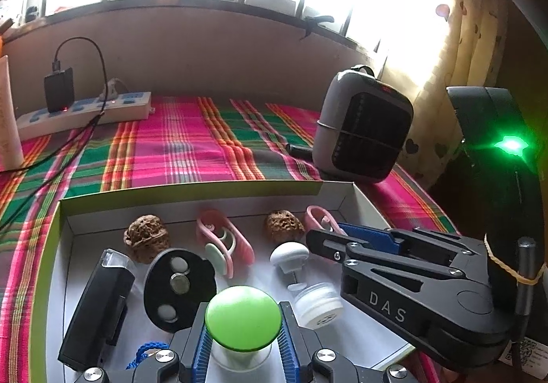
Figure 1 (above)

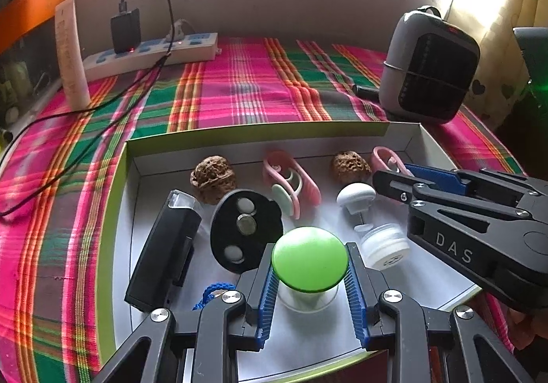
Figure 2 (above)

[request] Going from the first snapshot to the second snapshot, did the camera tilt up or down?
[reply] down
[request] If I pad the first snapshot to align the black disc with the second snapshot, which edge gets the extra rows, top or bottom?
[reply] bottom
